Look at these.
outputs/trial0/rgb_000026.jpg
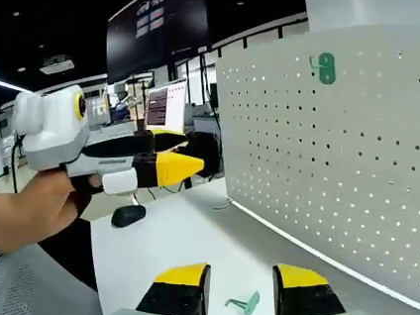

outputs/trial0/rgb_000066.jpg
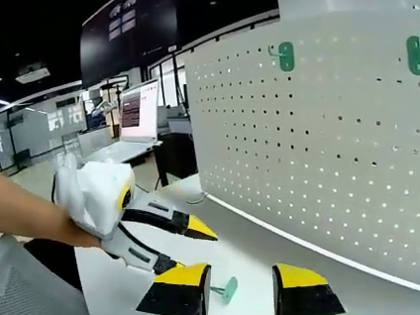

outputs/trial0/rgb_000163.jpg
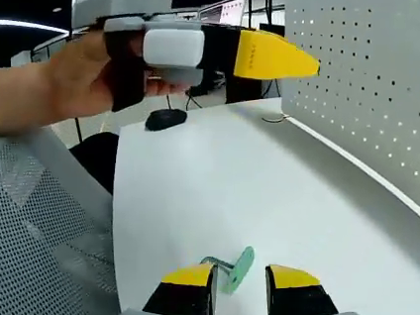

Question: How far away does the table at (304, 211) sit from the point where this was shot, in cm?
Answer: About 22.4 centimetres from the camera.

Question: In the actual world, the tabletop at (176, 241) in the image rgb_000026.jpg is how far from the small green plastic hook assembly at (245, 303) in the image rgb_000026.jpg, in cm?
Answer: Somewhere around 21.5 centimetres.

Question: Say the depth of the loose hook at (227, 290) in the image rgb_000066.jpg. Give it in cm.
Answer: Maybe 24.9 centimetres.

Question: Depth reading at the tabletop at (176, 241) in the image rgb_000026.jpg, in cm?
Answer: It's 42.2 centimetres away.

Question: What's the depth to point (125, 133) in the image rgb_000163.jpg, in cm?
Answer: 47.1 centimetres or so.

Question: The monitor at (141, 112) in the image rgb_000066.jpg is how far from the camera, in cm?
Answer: It's roughly 82.2 centimetres from the lens.

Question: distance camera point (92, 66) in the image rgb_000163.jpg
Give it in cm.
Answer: Roughly 11.4 centimetres from the viewpoint.

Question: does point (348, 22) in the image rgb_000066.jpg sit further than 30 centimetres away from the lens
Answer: Nope.

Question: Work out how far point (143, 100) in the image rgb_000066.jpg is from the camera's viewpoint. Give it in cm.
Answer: Roughly 80.5 centimetres from the viewpoint.

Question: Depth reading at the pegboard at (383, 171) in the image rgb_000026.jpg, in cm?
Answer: Depth: 19.0 centimetres.

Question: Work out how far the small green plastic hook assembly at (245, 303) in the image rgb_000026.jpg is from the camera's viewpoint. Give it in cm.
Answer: Maybe 24.8 centimetres.

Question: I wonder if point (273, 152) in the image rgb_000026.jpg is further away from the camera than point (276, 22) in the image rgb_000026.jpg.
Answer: Nope.

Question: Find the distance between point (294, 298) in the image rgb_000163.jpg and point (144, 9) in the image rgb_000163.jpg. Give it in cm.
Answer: Looks like 18.2 centimetres.

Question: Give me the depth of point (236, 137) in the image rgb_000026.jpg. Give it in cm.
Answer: Looks like 46.5 centimetres.

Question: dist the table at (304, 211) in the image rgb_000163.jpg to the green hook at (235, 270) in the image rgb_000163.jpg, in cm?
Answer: Straight line: 11.9 centimetres.

